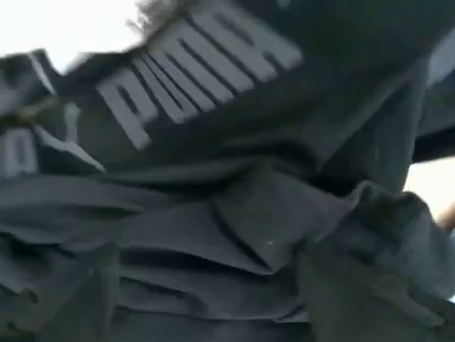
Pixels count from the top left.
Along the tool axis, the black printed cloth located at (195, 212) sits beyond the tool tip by 1.1 centimetres.
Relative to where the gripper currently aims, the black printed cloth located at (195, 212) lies 0.6 centimetres left and 1.2 centimetres up.
